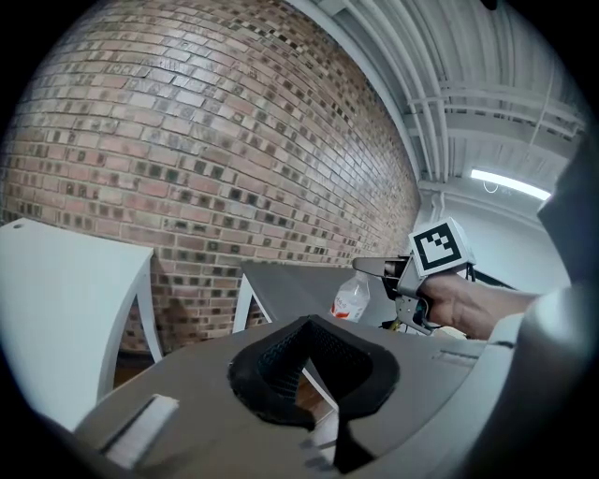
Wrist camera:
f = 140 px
- lens-to-bottle at [352, 300] distance (metres): 0.269
- the surface at [335, 225] depth value (metres): 0.976
- depth to the surface at [297, 332] (metres): 0.087
- viewer distance to the surface at [306, 319] (metres): 0.100
- lens-to-surface at [195, 160] distance (metres): 0.404
- measured depth of the surface at [405, 199] (metres): 1.754
- estimated depth of the surface at [343, 235] (metres): 1.065
- distance camera to the surface at [399, 305] (metres): 0.182
